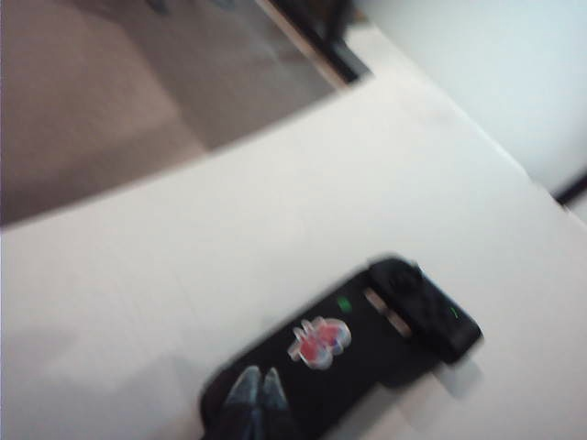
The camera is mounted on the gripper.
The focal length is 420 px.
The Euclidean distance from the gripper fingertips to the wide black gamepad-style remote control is 22.9 cm.
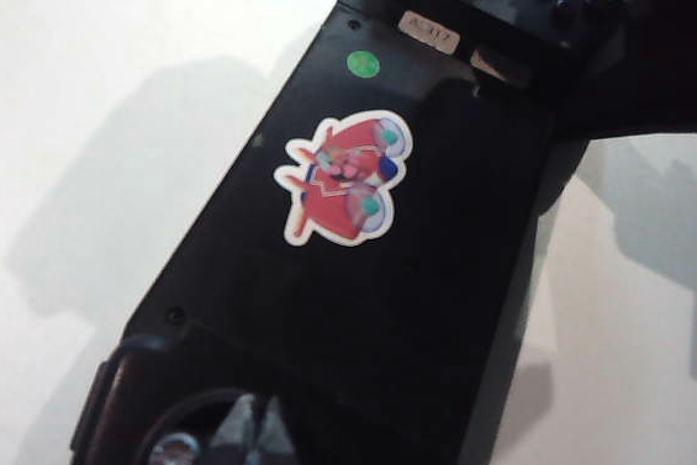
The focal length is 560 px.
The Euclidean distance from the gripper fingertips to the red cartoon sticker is 6.9 cm.
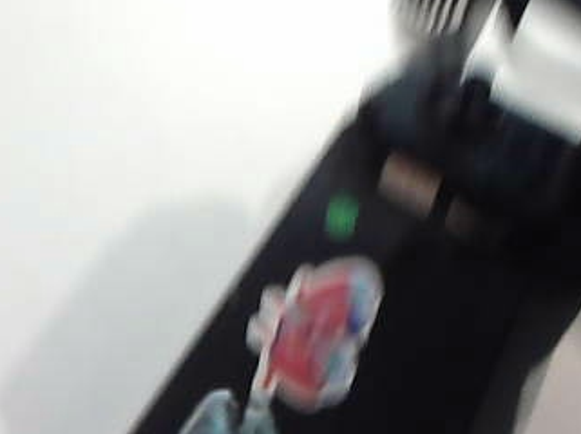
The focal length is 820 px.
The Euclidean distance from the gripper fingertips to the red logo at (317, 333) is 15.4 cm.
